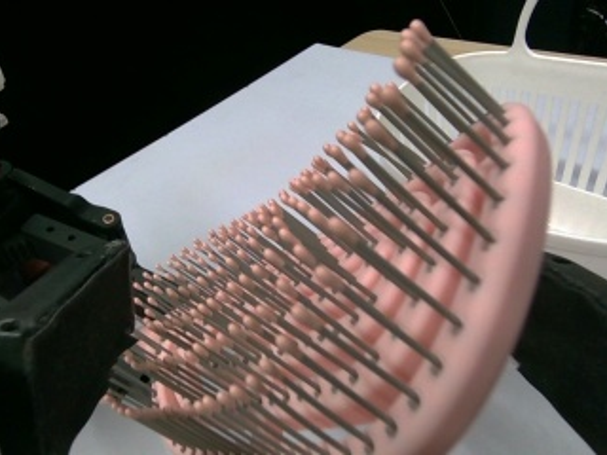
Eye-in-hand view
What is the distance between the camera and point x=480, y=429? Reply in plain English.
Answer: Somewhere near 19.5 cm.
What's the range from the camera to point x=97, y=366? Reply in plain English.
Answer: The camera is 7.5 cm from point x=97, y=366.
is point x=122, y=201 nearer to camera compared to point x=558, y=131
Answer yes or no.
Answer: No.
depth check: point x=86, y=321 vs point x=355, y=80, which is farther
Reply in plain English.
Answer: It would be point x=355, y=80.
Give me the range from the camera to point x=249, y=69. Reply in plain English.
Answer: Roughly 108.8 cm.
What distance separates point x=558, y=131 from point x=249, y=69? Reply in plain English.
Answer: I'd say 97.9 cm.
